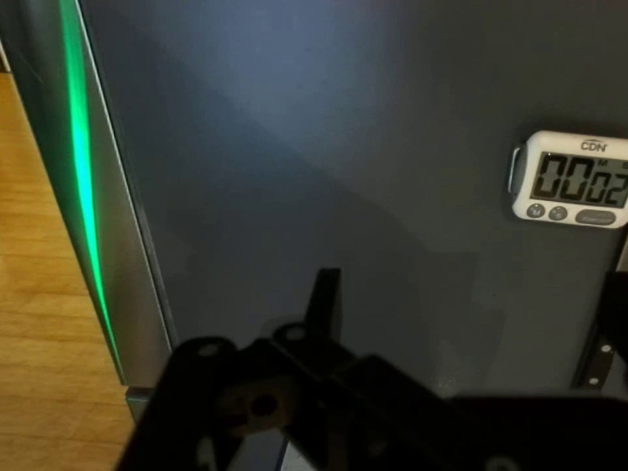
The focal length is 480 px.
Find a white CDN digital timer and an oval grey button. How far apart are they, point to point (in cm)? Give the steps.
White CDN digital timer: at (577, 174), depth ~ 31.2 cm
Oval grey button: at (589, 216), depth ~ 32.5 cm
Offset across the image ~ 3.0 cm
Depth offset = 32.5 - 31.2 = 1.3 cm
Straight-line distance = sqrt(offset across the image**2 + depth offset**2) = sqrt(3.0**2 + 1.3**2) = 3.3 cm
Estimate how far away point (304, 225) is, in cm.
37.7
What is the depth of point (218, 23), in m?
0.310
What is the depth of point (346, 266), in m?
0.392
